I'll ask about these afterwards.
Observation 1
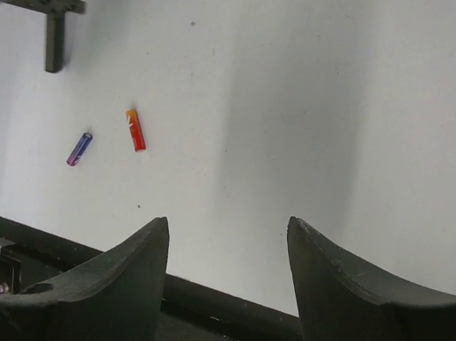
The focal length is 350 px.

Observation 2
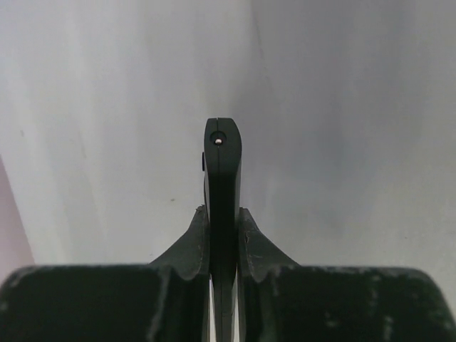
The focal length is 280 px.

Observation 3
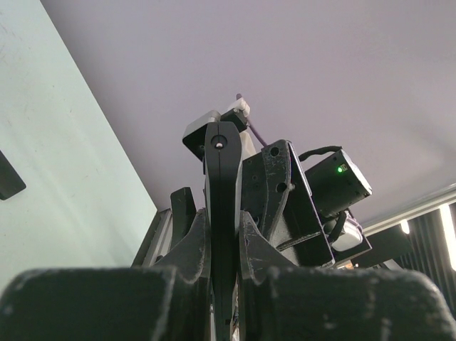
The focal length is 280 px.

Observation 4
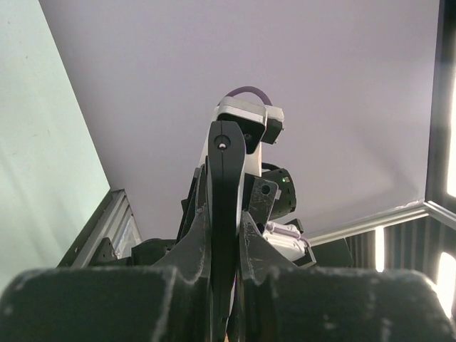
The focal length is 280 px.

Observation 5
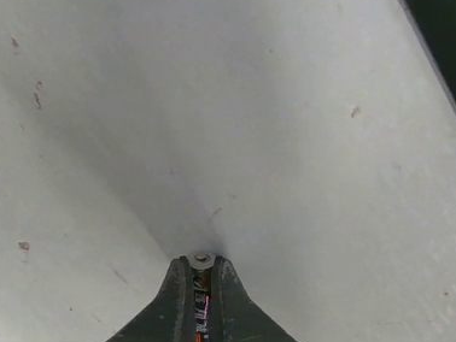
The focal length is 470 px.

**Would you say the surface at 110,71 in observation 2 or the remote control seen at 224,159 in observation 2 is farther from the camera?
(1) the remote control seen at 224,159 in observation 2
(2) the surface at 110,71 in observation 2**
2

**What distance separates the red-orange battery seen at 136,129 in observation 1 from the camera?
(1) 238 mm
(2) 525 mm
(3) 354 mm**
3

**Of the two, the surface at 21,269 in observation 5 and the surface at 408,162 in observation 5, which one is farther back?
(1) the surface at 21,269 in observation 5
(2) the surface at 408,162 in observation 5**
1

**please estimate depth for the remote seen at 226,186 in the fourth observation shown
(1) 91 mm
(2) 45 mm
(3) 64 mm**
1

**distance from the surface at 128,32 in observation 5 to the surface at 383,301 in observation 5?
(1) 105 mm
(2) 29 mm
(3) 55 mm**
1

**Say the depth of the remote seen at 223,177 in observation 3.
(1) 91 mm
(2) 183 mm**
1

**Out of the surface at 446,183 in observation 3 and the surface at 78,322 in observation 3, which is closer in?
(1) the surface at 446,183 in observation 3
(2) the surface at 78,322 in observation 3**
2

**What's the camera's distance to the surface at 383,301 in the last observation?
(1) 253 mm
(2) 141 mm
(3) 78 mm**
2

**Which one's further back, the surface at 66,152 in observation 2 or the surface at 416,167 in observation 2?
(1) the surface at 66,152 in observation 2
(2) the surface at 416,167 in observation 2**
1

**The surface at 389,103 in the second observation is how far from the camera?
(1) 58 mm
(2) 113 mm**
2

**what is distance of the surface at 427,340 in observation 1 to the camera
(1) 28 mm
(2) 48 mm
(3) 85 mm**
2

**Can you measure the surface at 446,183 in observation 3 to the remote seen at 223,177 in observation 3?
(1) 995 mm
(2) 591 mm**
1

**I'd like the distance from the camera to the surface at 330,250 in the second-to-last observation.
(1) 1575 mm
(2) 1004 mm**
2

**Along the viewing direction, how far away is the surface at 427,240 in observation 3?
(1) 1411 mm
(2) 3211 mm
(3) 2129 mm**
2

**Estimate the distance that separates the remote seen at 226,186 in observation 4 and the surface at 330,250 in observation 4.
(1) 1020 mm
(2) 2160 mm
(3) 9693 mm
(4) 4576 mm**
1

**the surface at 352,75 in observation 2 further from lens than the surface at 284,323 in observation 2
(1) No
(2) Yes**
2

